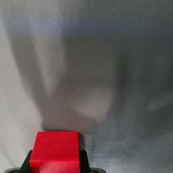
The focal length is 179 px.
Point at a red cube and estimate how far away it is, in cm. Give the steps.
Position in the image: (55, 166)
Edge pixels: (29, 163), (79, 163)
Size in pixels = 79 - 29 = 50 px
True size ~ 3.5 cm
Distance from the camera = focal length * true size / size in pixels = 179 * 3.5 / 50 = 12.5 cm
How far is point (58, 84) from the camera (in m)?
0.12
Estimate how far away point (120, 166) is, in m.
0.17
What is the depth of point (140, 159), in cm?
15.5
